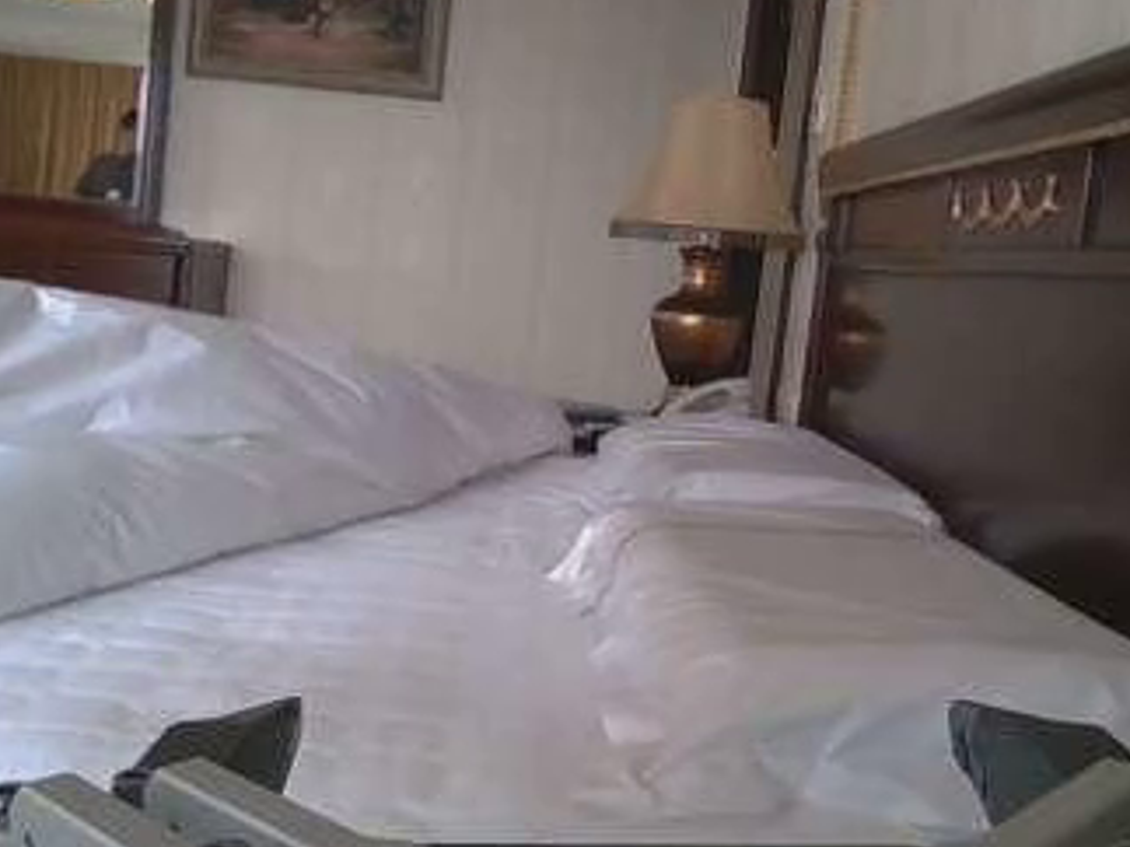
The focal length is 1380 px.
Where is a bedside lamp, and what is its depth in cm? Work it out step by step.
Pixel: (708, 194)
Edges: (674, 113), (739, 349)
Size in pixels = sqrt((739 - 674)^2 + (349 - 113)^2) = 245 px
Actual size: about 53.9 cm
Depth = focal length * actual size / size in pixels = 1380 * 53.9 / 245 = 303.6 cm
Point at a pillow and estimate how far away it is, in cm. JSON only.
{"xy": [676, 463], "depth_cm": 184.3}
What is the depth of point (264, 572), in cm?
144.4
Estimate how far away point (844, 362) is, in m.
2.412
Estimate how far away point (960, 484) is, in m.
1.759
